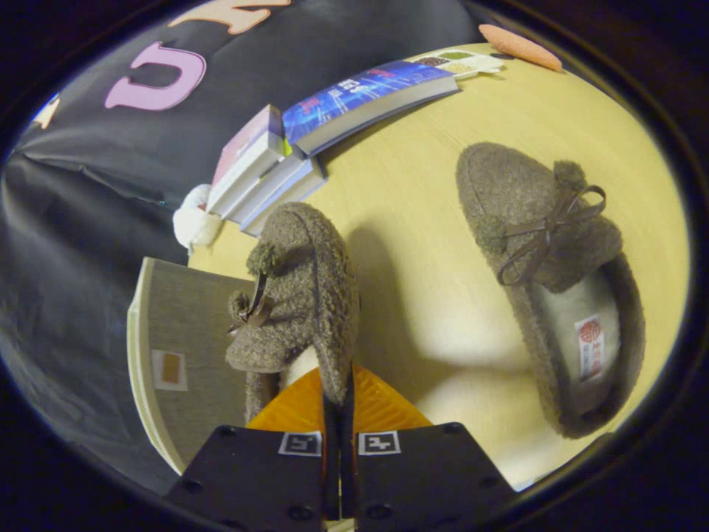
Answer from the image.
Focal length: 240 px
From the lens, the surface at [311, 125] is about 0.265 m away.
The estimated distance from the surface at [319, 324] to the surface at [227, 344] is 0.155 m.
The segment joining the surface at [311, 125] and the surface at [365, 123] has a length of 0.071 m.
